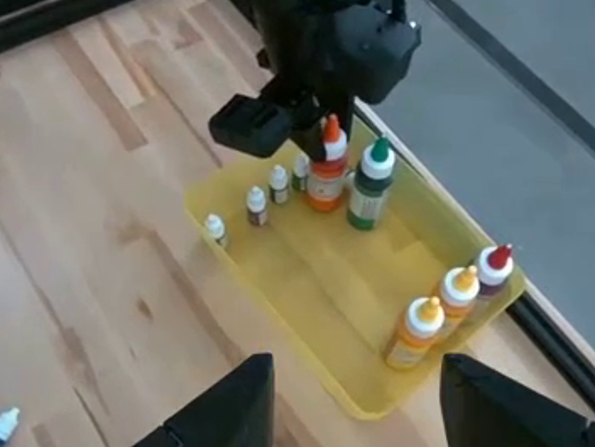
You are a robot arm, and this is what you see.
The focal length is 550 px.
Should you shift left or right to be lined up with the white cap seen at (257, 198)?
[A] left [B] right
[A]
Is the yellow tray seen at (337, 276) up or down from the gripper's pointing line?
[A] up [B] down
[B]
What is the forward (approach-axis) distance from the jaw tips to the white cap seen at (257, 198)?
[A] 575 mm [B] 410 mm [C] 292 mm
[B]
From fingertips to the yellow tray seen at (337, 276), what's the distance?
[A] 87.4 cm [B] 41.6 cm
[B]
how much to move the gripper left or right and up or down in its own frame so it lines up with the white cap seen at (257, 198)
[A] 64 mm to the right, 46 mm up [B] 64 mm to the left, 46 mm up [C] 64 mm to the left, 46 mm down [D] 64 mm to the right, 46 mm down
[C]
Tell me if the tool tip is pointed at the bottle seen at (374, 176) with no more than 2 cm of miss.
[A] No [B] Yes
[A]
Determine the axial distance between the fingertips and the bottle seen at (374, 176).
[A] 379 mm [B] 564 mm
[A]
